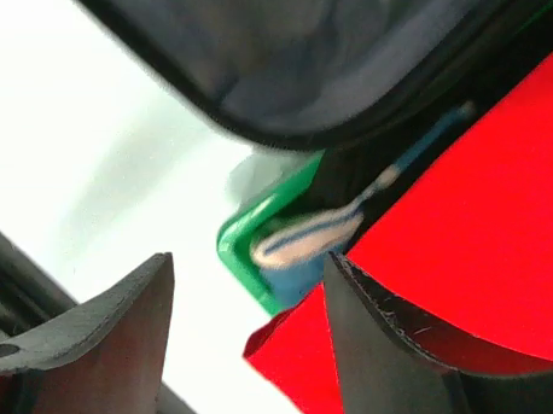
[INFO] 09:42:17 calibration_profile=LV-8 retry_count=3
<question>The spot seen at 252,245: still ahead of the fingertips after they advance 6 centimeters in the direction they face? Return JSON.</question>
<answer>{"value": true}</answer>
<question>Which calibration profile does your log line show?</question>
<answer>The log line shows calibration profile LV-8.</answer>
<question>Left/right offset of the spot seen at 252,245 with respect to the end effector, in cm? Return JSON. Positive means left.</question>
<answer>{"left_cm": -0.2}</answer>
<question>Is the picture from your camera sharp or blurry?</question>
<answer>It is rather blurry, with soft edges on most of the objects.</answer>
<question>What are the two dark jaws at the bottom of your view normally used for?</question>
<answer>They are normally used for gripping and holding objects.</answer>
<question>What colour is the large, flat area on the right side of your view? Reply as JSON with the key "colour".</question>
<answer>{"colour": "red"}</answer>
